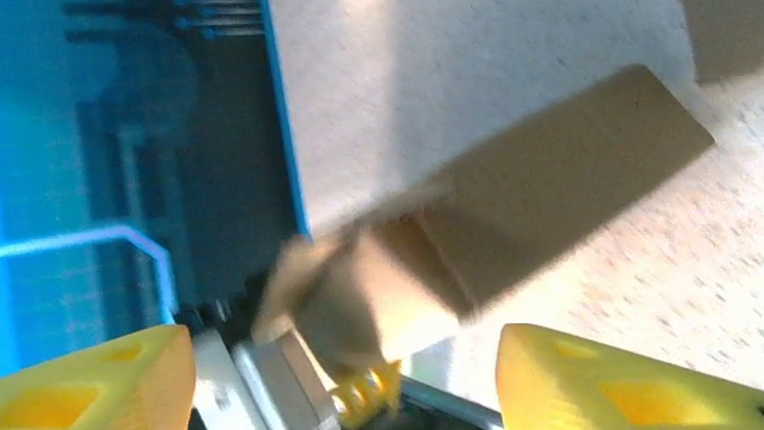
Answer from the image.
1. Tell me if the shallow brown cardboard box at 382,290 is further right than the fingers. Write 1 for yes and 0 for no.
1
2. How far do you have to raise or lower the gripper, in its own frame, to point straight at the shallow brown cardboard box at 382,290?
down 6.1 cm
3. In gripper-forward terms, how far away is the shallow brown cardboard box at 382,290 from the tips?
8.8 cm
